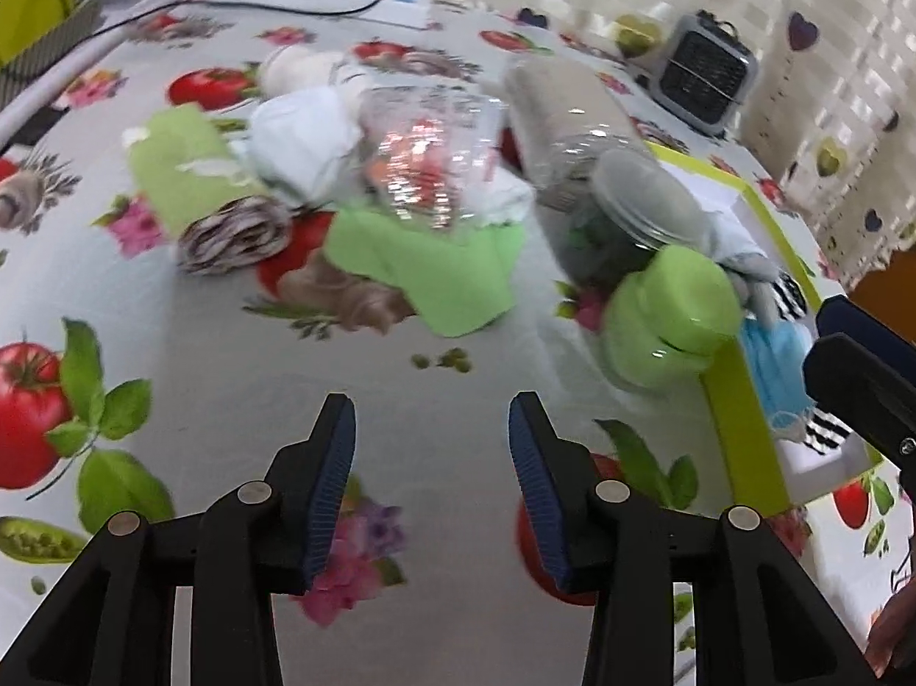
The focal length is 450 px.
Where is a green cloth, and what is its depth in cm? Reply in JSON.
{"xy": [430, 263], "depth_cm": 21.7}
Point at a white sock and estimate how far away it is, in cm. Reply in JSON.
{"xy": [300, 139], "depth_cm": 20.0}
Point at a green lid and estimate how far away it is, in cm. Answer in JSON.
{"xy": [672, 321], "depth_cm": 16.6}
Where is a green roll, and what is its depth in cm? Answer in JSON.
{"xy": [175, 160], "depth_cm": 18.5}
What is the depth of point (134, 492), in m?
0.124
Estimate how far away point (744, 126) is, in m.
0.601
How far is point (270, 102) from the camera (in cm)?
21.0
